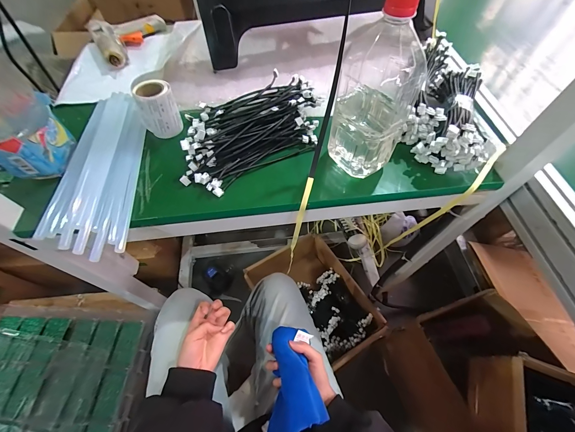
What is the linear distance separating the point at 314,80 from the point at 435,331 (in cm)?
86.9

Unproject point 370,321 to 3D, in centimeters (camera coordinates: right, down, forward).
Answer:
(28.5, 36.4, 89.8)

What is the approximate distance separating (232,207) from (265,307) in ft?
0.875

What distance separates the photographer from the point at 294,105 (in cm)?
44.2

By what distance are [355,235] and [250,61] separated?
73.8 centimetres

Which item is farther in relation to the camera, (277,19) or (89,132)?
(277,19)

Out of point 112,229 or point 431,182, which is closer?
point 112,229

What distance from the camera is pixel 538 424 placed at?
501 millimetres

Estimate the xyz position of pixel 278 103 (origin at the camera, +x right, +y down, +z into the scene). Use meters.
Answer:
(-0.017, -0.198, 0.459)

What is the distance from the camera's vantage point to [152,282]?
39.74 inches

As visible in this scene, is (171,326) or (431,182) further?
(171,326)

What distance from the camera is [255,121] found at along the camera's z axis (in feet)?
1.449

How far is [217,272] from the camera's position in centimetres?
108.9

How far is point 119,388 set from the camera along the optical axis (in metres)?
0.656

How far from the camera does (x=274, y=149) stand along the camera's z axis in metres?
0.437

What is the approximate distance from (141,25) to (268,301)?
0.747m

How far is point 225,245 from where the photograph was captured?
3.630 feet

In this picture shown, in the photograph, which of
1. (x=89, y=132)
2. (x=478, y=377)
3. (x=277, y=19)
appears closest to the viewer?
(x=89, y=132)

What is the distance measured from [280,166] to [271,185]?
40 mm

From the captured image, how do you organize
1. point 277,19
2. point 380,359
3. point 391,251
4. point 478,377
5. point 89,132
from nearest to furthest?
point 89,132 → point 277,19 → point 478,377 → point 380,359 → point 391,251

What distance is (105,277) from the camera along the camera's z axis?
56.4cm

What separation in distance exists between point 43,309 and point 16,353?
4.53 inches

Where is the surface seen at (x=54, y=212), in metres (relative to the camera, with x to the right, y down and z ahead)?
(-0.328, -0.005, 0.366)
